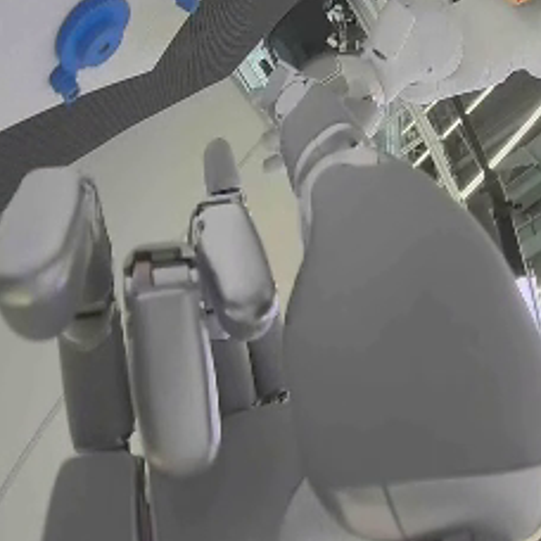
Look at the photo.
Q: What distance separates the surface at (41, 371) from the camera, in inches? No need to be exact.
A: 40 in
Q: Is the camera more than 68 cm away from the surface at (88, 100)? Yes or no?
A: no
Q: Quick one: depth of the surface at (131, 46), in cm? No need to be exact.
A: 28 cm
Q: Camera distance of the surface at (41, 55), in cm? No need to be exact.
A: 18 cm
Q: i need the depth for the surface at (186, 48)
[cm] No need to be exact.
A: 41 cm
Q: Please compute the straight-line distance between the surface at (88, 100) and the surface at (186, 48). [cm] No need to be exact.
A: 17 cm
